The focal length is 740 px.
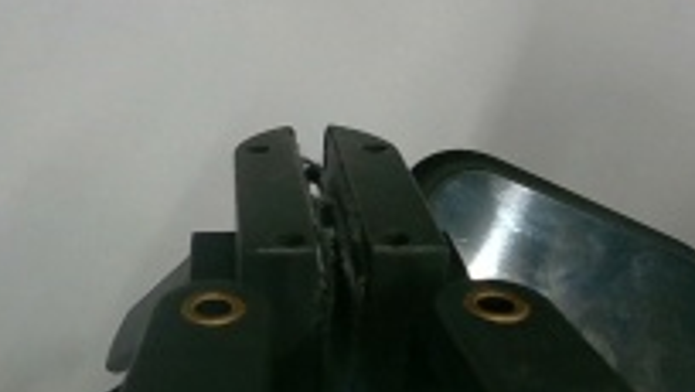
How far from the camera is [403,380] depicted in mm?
86

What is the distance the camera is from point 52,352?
0.171m

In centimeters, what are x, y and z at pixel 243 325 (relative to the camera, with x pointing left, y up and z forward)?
(1.0, -1.3, 7.3)

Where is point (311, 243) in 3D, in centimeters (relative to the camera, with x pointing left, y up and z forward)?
(0.4, -0.5, 8.4)

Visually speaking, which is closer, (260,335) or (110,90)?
(260,335)

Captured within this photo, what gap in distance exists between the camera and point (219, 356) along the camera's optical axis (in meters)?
0.068

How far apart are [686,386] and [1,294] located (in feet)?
0.477

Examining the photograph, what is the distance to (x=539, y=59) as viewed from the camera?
0.293m

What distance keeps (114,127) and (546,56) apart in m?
0.173

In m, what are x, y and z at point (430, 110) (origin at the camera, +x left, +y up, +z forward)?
(-0.027, 0.029, 0.258)

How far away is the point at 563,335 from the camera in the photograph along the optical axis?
0.074m

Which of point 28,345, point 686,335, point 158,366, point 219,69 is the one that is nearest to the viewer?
point 158,366

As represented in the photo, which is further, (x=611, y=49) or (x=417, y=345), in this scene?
(x=611, y=49)

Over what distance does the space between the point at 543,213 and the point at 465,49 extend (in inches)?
6.34

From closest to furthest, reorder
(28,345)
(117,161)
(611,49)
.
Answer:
1. (28,345)
2. (117,161)
3. (611,49)

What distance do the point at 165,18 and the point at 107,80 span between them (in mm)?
31

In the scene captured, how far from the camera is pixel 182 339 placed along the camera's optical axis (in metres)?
0.070

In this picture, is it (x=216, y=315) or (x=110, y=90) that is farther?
(x=110, y=90)

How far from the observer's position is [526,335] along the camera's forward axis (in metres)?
0.073

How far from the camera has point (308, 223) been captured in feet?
0.292

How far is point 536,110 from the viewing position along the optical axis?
28.1 cm

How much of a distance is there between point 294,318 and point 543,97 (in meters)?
0.221

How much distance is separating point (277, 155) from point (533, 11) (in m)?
0.222
